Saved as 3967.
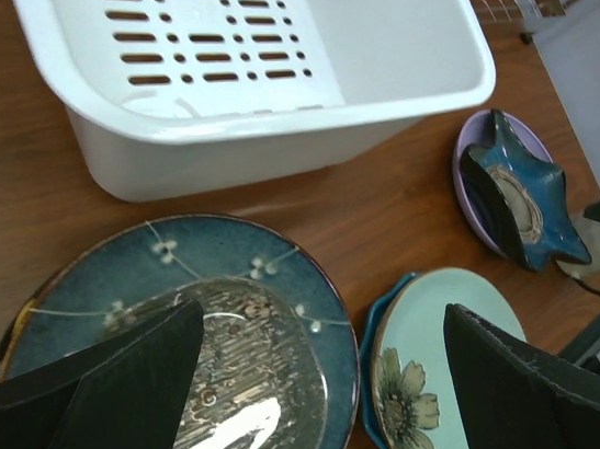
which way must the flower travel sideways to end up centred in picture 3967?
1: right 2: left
2: left
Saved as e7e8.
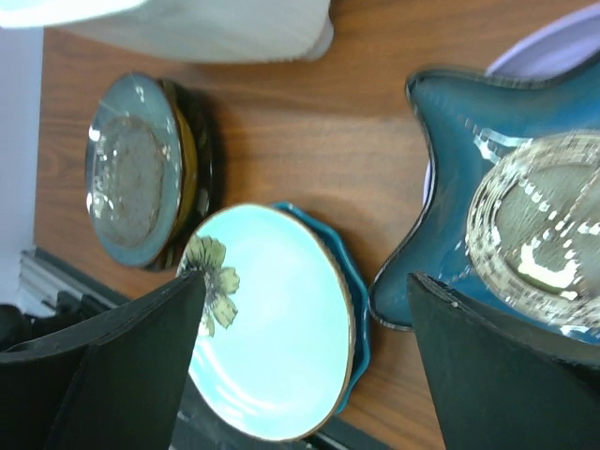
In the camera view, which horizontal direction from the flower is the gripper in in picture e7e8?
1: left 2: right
2: right
